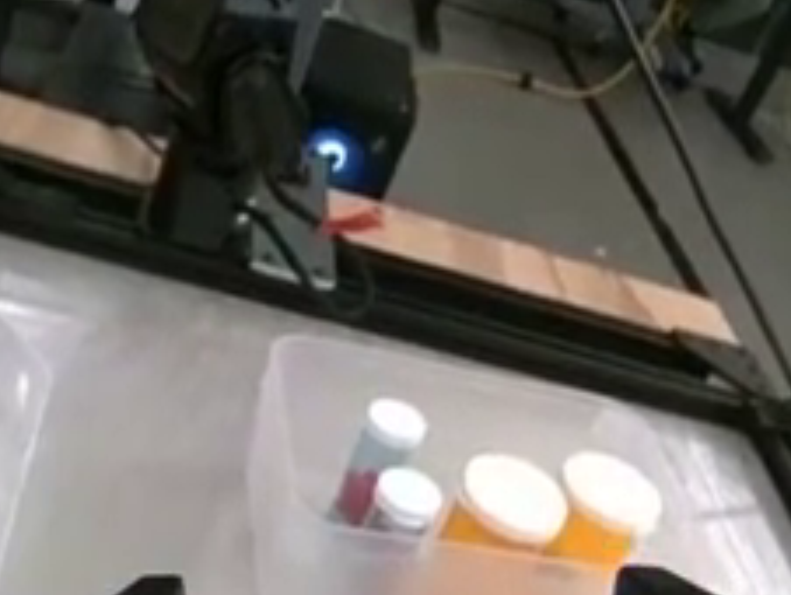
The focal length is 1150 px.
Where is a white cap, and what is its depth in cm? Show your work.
Position in the image: (512, 495)
Edge pixels: (462, 473), (562, 523)
Span in the image = √((562 - 462)² + (523 - 473)²) = 112 px
Actual span ≈ 4.4 cm
Depth = focal length × actual span / span in the image = 1150 × 4.4 / 112 = 45.2 cm
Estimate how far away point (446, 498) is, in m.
0.53
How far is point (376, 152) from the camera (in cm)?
207.0
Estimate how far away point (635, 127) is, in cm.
386.3
